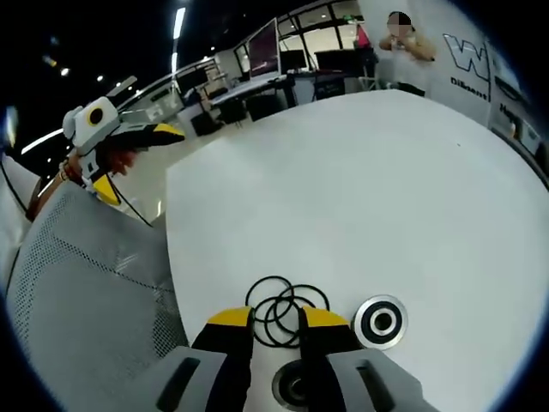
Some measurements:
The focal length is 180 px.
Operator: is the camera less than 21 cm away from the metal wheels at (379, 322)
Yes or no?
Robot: yes
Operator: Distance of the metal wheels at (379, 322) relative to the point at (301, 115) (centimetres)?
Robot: 50.0
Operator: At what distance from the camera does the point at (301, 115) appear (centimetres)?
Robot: 44.7
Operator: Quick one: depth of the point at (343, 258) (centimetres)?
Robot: 15.3
